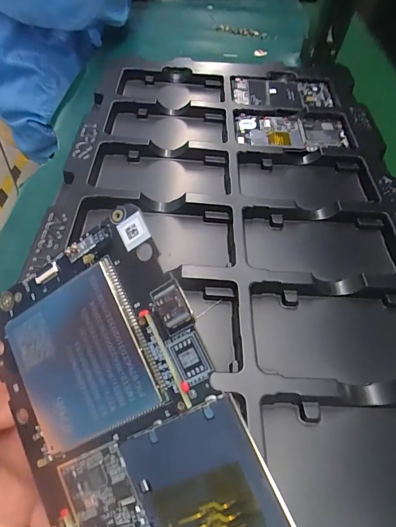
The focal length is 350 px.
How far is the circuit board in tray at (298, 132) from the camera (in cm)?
40.2
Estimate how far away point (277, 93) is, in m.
0.45
